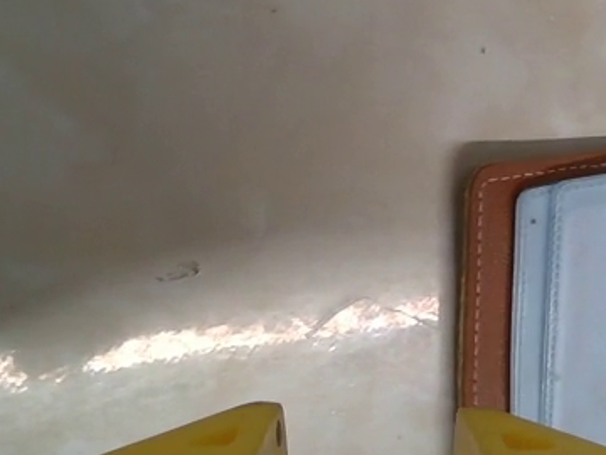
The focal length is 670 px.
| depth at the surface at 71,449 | 12.7 cm |
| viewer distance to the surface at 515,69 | 13.3 cm |
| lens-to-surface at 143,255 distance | 12.1 cm |
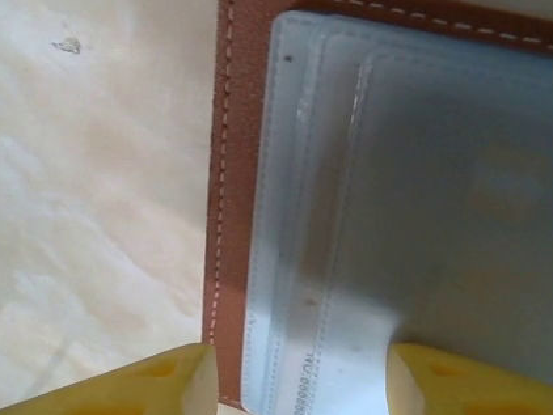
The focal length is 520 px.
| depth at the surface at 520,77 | 6.3 cm |
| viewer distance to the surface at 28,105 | 12.0 cm |
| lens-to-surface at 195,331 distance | 13.4 cm |
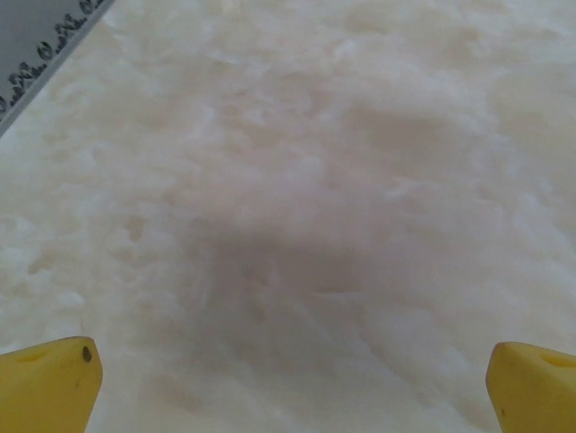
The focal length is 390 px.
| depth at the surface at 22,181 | 22.1 cm |
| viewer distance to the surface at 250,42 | 25.9 cm |
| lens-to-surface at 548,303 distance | 17.2 cm |
